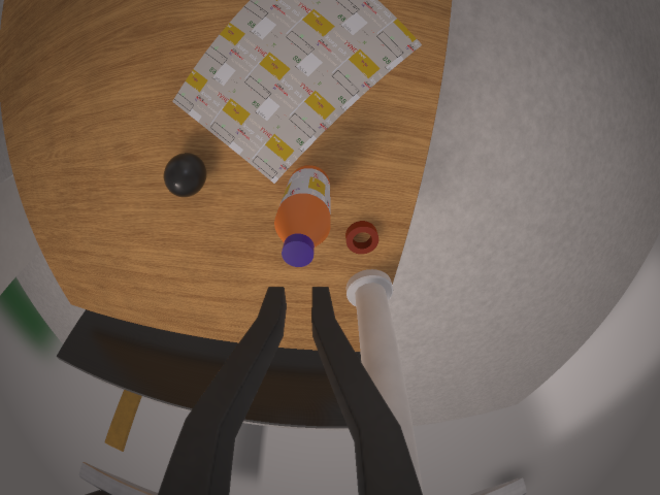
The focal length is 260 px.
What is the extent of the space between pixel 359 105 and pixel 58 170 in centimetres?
63.0

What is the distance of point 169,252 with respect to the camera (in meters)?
0.457

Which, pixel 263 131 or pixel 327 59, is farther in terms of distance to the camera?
pixel 263 131

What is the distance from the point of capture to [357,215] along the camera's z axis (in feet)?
1.368

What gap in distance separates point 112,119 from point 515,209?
6.288ft

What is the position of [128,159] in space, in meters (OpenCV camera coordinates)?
(-0.349, -0.153, 0.344)

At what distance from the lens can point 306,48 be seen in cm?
27.3

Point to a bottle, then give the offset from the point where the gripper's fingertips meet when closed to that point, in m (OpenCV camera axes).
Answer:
[303,215], offset (-0.012, -0.055, 0.143)

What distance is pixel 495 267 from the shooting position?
5.497 feet

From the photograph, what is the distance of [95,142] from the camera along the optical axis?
0.317 meters

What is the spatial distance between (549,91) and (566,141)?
37.3cm

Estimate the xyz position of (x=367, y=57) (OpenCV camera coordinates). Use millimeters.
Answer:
(49, -249, 280)

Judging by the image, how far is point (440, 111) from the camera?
43.39 inches

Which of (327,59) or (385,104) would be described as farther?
(385,104)

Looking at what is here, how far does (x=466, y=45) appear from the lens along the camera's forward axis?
889 mm

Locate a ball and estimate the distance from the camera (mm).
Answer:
(185, 174), 309 mm

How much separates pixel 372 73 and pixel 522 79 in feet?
4.446

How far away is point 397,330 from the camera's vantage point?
2.041m

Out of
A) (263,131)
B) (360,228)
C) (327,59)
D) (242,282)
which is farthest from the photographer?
(242,282)
